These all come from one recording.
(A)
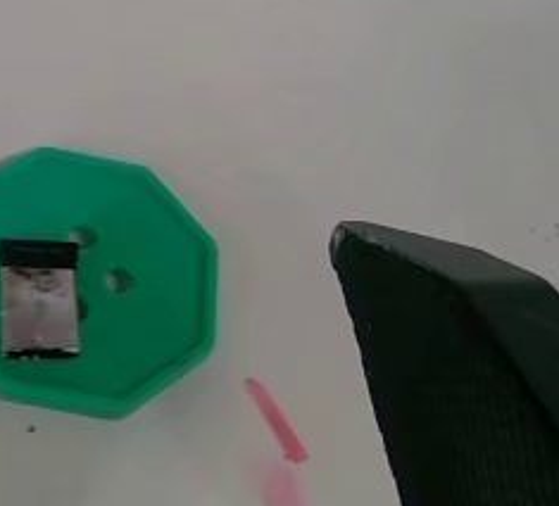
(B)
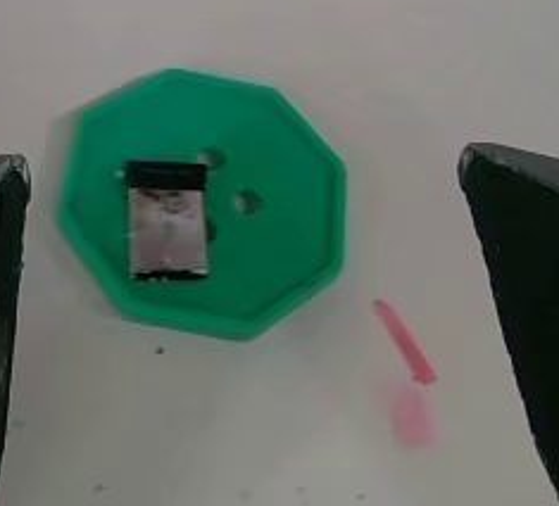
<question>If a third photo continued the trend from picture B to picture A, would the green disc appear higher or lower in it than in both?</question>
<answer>lower</answer>
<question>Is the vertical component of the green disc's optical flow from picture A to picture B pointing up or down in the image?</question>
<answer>up</answer>
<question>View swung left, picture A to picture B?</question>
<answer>yes</answer>
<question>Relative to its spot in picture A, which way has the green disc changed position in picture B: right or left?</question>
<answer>right</answer>
